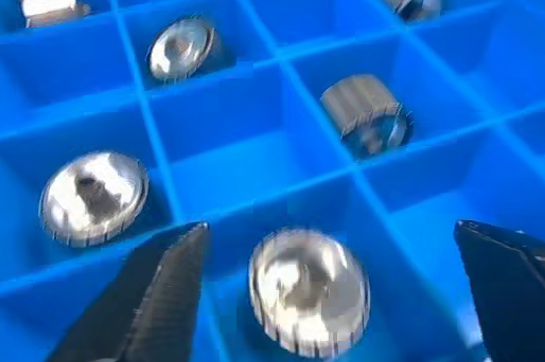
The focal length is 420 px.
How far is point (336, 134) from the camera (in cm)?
14.2
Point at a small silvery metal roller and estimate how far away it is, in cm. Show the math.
Pixel: (310, 287)
Edges: (309, 230), (309, 357)
Size in pixels = 357 - 230 = 127 px
Actual size ≈ 3.4 cm
Depth = focal length × actual size / size in pixels = 420 × 3.4 / 127 = 11.2 cm
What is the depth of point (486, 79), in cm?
18.9
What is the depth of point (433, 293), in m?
0.101
